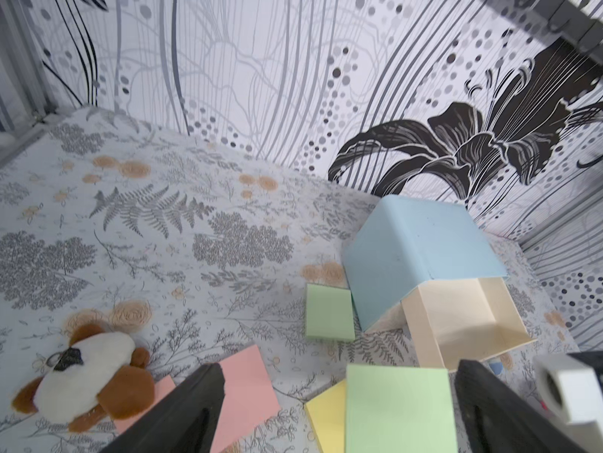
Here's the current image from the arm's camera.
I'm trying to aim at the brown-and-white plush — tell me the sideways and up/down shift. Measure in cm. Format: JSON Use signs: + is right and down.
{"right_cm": -22.8, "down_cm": 13.0}
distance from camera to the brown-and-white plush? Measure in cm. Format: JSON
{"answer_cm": 23.2}
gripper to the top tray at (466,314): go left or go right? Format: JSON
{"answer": "right"}
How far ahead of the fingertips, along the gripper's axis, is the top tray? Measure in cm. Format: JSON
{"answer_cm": 19.9}
